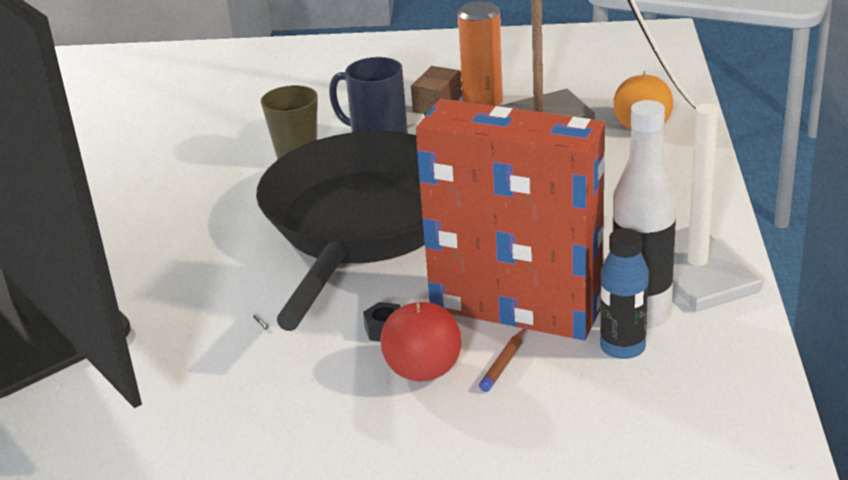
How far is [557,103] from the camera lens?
1.660m

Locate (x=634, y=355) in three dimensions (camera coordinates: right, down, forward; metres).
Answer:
(0.203, 0.111, 1.251)

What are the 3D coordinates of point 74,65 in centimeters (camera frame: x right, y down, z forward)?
(-50.7, -25.3, 188.5)

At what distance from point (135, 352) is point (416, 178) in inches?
16.29

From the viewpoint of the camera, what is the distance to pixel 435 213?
1265mm

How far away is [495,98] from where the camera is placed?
1677 millimetres

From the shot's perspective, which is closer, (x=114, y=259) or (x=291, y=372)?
(x=291, y=372)

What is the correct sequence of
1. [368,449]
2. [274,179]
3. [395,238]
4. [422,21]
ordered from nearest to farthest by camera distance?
[368,449] < [395,238] < [274,179] < [422,21]

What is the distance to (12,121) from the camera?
3.526ft

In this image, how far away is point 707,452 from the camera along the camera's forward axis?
113.8 centimetres

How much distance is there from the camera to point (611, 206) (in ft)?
4.849

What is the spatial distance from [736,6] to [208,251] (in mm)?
1317

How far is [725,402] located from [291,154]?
609mm

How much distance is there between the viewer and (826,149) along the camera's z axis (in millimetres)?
1932

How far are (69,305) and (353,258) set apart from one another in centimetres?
34.5

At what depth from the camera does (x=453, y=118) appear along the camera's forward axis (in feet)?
4.025

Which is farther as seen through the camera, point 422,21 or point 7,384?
point 422,21

